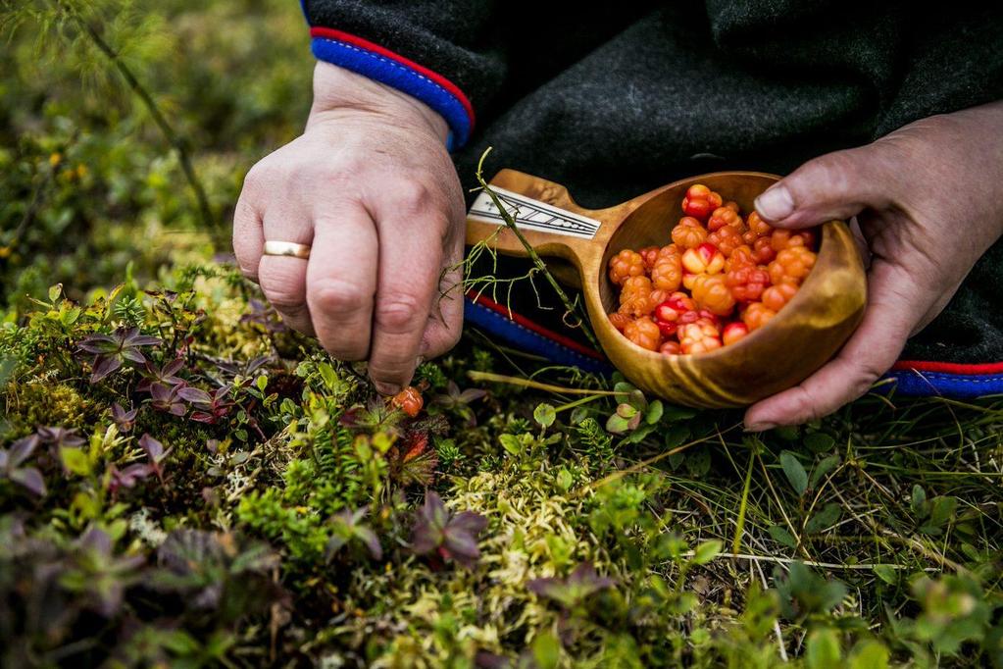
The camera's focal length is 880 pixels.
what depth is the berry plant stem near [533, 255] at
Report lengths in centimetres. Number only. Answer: 39.0
